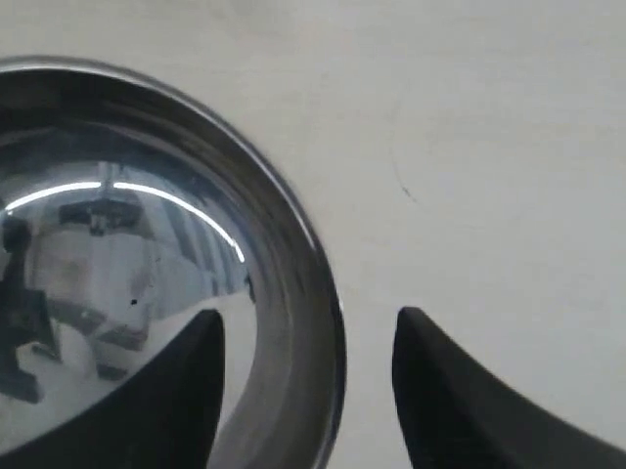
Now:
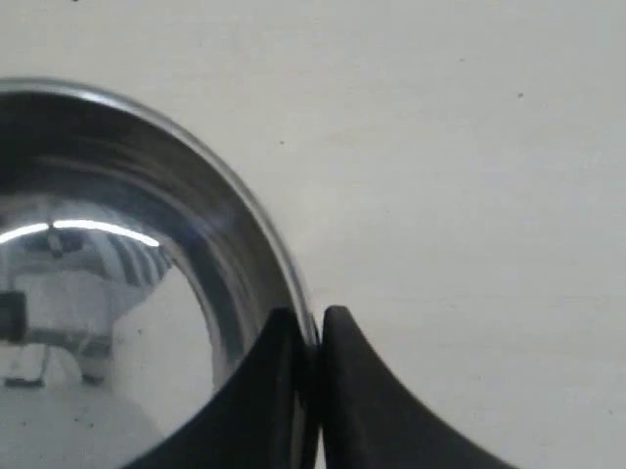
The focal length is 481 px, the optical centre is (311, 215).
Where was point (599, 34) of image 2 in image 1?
out of view
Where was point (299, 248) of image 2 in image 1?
out of view
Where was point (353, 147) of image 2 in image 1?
out of view
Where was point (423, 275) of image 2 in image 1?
out of view
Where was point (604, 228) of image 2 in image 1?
out of view
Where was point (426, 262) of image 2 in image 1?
out of view
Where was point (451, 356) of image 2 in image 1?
out of view
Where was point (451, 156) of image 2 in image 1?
out of view
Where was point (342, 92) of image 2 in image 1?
out of view
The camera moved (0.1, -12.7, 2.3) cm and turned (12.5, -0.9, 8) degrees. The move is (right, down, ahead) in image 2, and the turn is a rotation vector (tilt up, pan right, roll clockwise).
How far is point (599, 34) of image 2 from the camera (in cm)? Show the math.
Match in image 1: out of view, so can't triangulate
Estimated depth: about 16.8 cm
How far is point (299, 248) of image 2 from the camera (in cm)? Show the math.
Match in image 1: out of view, so can't triangulate
Estimated depth: about 16.5 cm
